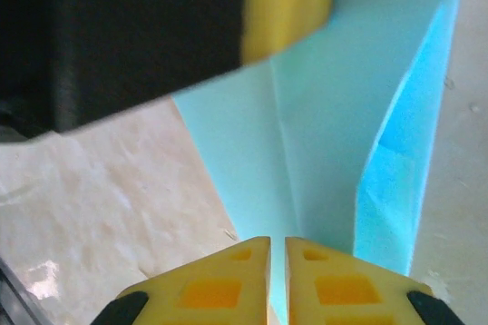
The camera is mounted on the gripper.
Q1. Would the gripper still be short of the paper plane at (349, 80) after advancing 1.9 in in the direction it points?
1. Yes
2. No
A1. 2

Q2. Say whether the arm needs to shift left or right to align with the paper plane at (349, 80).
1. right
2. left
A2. 1

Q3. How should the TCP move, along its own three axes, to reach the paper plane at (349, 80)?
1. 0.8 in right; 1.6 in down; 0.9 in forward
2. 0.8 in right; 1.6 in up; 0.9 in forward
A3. 2

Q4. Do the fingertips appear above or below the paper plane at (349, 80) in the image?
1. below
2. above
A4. 1

